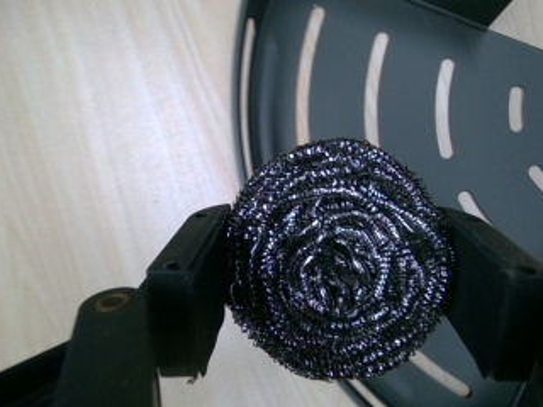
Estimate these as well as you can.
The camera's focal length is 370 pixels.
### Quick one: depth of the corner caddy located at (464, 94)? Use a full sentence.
The image puts the corner caddy located at (464, 94) at a depth of 202 millimeters.

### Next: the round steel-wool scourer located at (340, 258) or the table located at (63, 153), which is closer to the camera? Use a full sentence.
Between the round steel-wool scourer located at (340, 258) and the table located at (63, 153), the one more in the foreground is the round steel-wool scourer.

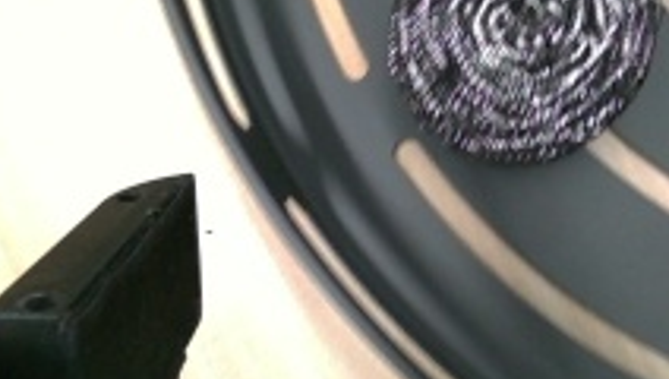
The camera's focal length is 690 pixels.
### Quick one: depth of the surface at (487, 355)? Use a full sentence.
The image puts the surface at (487, 355) at a depth of 180 millimeters.

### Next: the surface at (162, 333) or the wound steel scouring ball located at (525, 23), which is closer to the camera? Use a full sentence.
Between the surface at (162, 333) and the wound steel scouring ball located at (525, 23), the one more in the foreground is the surface at (162, 333).

